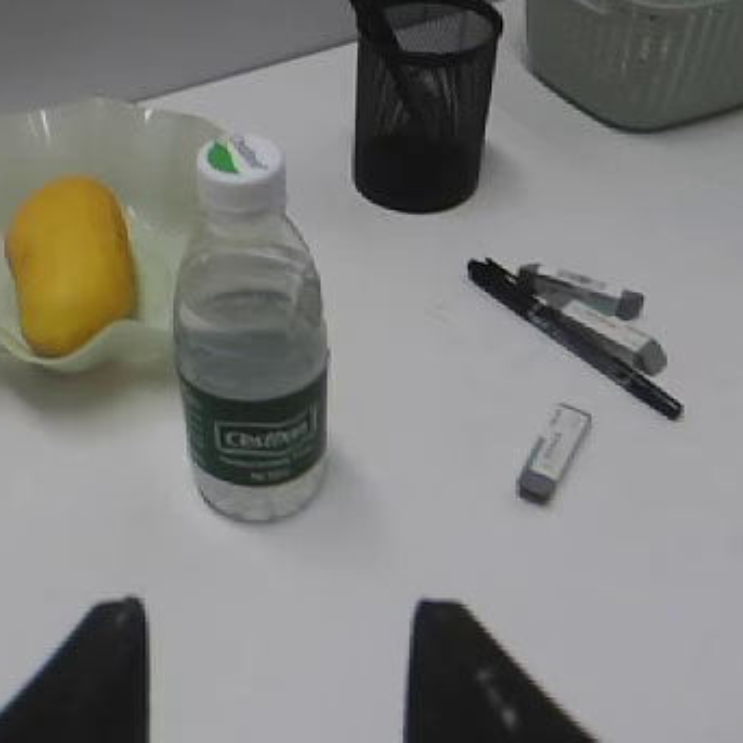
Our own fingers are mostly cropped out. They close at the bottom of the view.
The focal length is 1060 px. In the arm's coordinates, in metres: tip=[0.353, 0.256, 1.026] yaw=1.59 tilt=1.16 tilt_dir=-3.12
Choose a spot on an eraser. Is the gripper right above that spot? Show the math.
Eraser: pixel (551, 453)
Spot straight below the gripper: below the picture
Offset right in the picture: about 0.128 m
Offset up in the picture: about 0.259 m
Picture right, in the arm's axes = (cos(yaw), sin(yaw)) = (cos(1.59), sin(1.59)) = (-0.019, 1.000)
Picture up, in the arm's axes = (-sin(yaw), cos(yaw)) = (-1.000, -0.019)
Move = offset right * picture right + offset up * picture up = 0.128 * (-0.019, 1.000) + 0.259 * (-1.000, -0.019) = (-0.261, 0.123) m
Target = tip + move = (0.353, 0.256) + (-0.261, 0.123) = (0.092, 0.379) m
Distance to move = sqrt((-0.261)^2 + 0.123^2) = 0.289 m
Lined up (within 0.02 m)? 0.289 >= 0.02, so no
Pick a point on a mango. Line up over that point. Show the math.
Mango: pixel (66, 237)
Spot straight below the gripper: below the picture
Offset right in the picture: about -0.099 m
Offset up in the picture: about 0.368 m
Picture right, in the arm's axes = (cos(yaw), sin(yaw)) = (cos(1.59), sin(1.59)) = (-0.019, 1.000)
Picture up, in the arm's axes = (-sin(yaw), cos(yaw)) = (-1.000, -0.019)
Move = offset right * picture right + offset up * picture up = -0.099 * (-0.019, 1.000) + 0.368 * (-1.000, -0.019) = (-0.366, -0.106) m
Target = tip + move = (0.353, 0.256) + (-0.366, -0.106) = (-0.013, 0.150) m
Distance to move = sqrt((-0.366)^2 + (-0.106)^2) = 0.381 m
Lined up to begin with (within 0.02 m)? 0.381 >= 0.02, so no
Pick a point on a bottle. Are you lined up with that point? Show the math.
Bottle: pixel (248, 302)
Spot straight below the gripper: below the picture
Offset right in the picture: about -0.006 m
Offset up in the picture: about 0.237 m
Picture right, in the arm's axes = (cos(yaw), sin(yaw)) = (cos(1.59), sin(1.59)) = (-0.019, 1.000)
Picture up, in the arm's axes = (-sin(yaw), cos(yaw)) = (-1.000, -0.019)
Move = offset right * picture right + offset up * picture up = -0.006 * (-0.019, 1.000) + 0.237 * (-1.000, -0.019) = (-0.237, -0.011) m
Target = tip + move = (0.353, 0.256) + (-0.237, -0.011) = (0.116, 0.245) m
Distance to move = sqrt((-0.237)^2 + (-0.011)^2) = 0.237 m
Lined up (within 0.02 m)? 0.237 >= 0.02, so no
